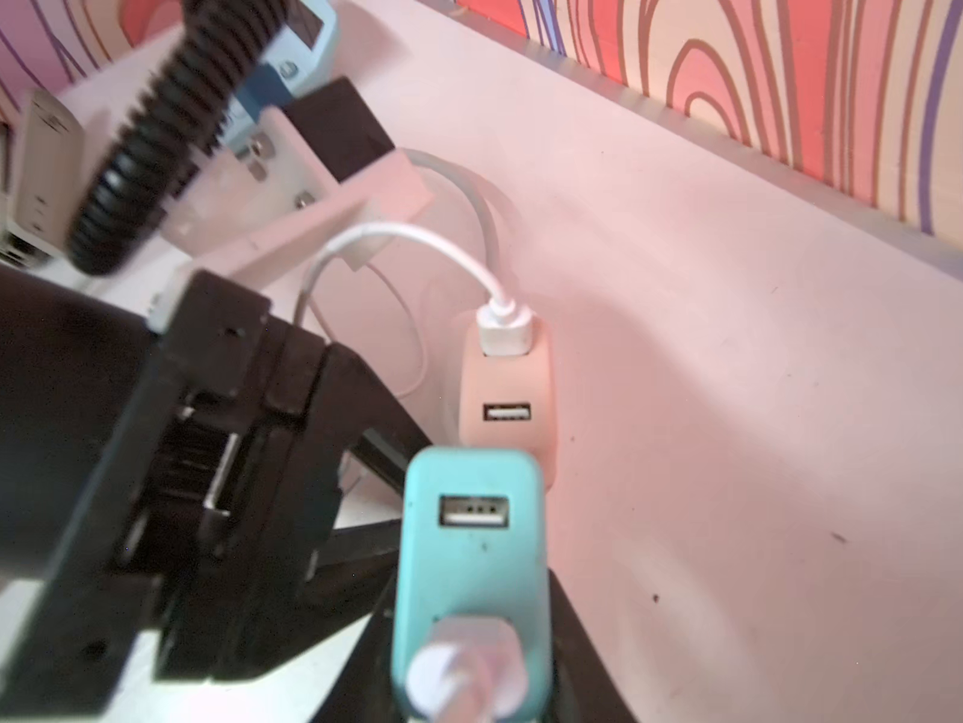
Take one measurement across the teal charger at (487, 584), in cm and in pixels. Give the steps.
Actual size ≈ 2.6 cm
Edge pixels: (398, 580), (547, 587)
Apparent size = √((547 − 398)² + (587 − 580)²) = 149 px
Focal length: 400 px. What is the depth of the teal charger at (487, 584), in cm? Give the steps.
Depth = focal length × actual size ÷ apparent size = 400 × 2.6 ÷ 149 = 7.0 cm
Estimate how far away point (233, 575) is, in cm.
8.1
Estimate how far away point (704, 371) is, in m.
0.175
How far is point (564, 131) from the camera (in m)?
0.253
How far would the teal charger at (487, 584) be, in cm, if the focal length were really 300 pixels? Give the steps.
Depth = focal length × actual size ÷ apparent size = 300 × 2.6 ÷ 149 = 5.2 cm
